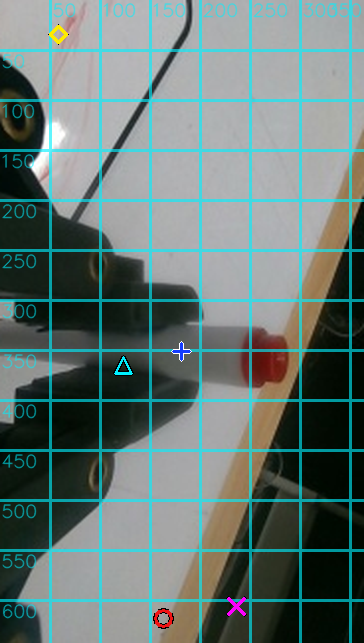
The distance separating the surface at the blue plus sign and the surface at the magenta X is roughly 64.3 in.
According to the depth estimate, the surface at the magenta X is 56.1 in from the camera.
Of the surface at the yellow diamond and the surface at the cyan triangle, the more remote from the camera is the surface at the yellow diamond.
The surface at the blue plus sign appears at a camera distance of 3.4 in.
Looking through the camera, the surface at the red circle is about 11.6 in away.
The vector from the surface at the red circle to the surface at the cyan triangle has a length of 10.9 in.
